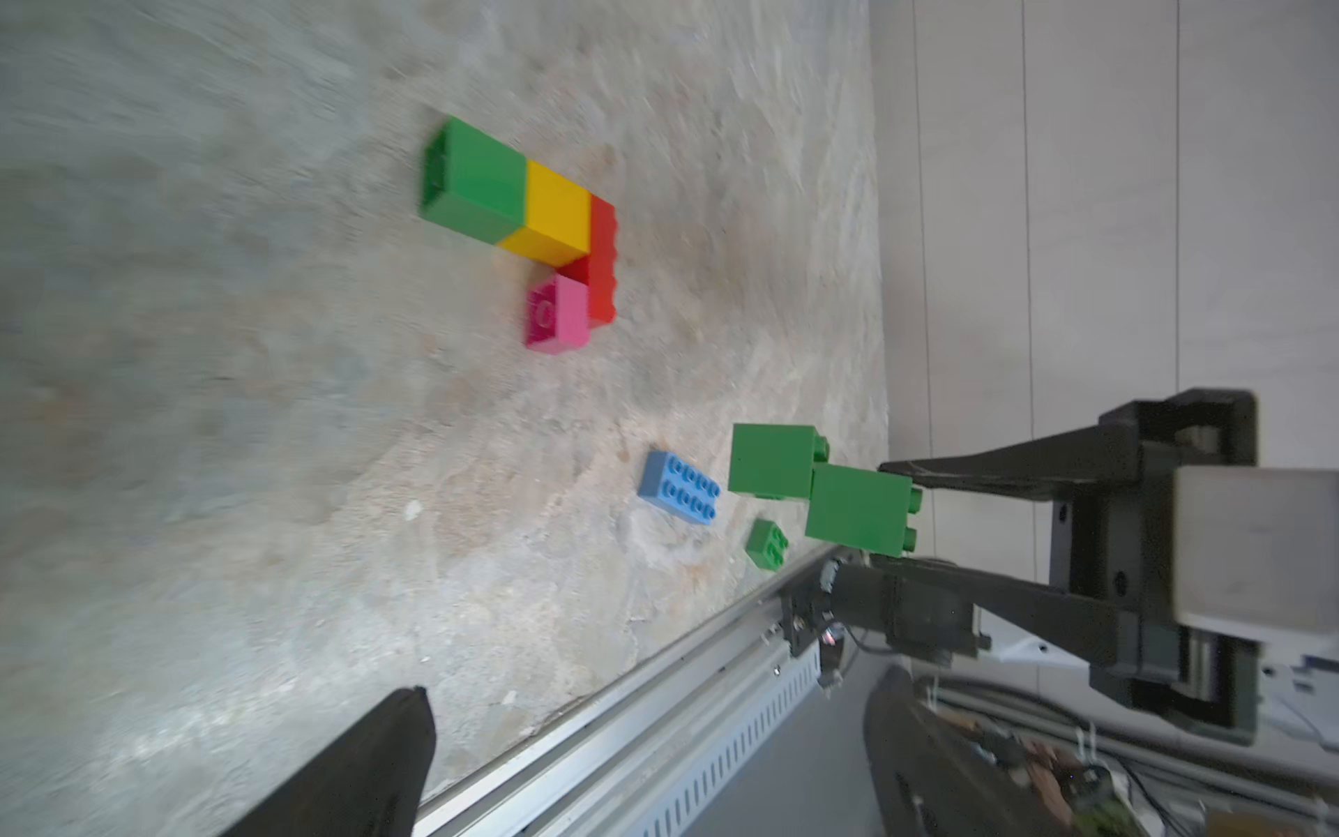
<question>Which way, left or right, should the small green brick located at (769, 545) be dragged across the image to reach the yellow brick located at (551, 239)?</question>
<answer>Left</answer>
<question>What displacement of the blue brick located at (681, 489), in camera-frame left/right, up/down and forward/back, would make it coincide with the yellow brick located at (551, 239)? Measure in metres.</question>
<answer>0.071 m to the left, 0.127 m up and 0.082 m back</answer>
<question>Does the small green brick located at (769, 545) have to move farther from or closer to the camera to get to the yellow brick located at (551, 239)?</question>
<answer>Closer</answer>
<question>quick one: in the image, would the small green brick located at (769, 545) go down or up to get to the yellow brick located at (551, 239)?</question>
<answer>Up</answer>
